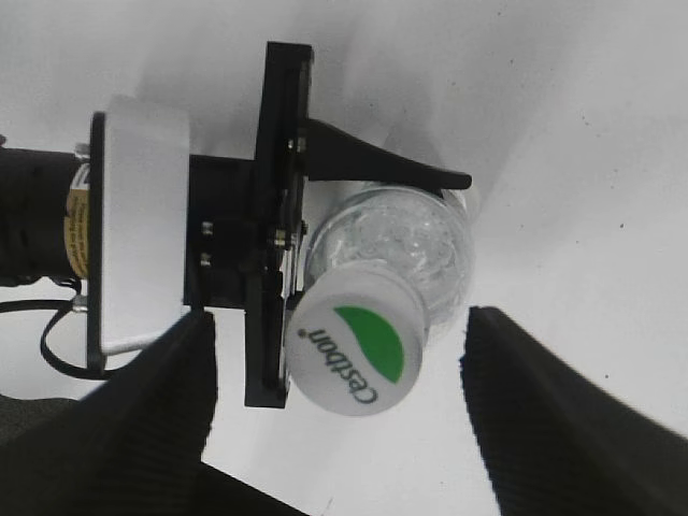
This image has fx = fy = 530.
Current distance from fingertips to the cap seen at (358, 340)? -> 1.5 cm.
